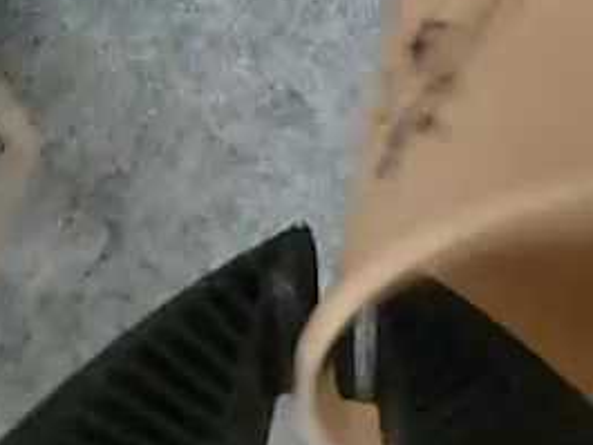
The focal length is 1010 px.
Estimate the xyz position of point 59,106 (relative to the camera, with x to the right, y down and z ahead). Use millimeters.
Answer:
(-51, -25, 222)

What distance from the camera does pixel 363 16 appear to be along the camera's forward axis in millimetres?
196

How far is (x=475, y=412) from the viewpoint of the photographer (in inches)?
3.86

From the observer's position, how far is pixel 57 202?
0.778 feet

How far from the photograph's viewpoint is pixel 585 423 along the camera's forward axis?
3.73 inches

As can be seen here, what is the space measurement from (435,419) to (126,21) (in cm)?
13.2

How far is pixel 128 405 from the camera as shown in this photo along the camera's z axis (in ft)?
0.33

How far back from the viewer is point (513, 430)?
0.10 meters

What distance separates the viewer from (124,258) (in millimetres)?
243

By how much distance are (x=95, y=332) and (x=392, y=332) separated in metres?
0.16

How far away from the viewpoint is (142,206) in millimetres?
234

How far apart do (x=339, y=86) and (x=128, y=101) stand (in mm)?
46

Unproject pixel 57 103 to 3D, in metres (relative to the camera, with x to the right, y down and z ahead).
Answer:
(-0.051, -0.026, 0.222)

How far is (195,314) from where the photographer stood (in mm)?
111

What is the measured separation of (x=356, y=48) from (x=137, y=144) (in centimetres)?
5.5

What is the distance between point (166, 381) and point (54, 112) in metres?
0.13

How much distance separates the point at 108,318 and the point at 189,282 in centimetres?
2.5

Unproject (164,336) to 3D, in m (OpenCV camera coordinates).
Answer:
(-0.013, 0.012, 0.108)
